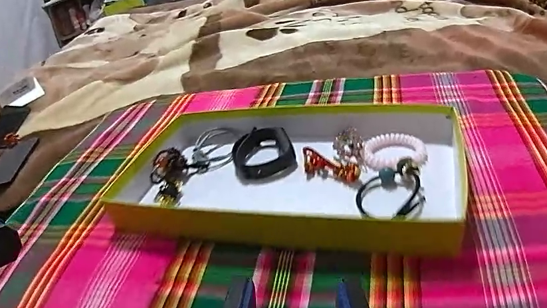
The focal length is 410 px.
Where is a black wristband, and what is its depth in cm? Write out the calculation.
Position in the image: (248, 144)
Opposite edges: (233, 161), (291, 144)
Size in the image = sqrt((291 - 233)^2 + (161 - 144)^2) = 60 px
Actual size ≈ 5.5 cm
Depth = focal length * actual size / size in the image = 410 * 5.5 / 60 = 37.6 cm
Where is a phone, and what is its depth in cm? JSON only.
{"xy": [4, 170], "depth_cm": 62.1}
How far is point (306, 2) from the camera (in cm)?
112.3
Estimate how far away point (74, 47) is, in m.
1.167
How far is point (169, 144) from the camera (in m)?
0.411
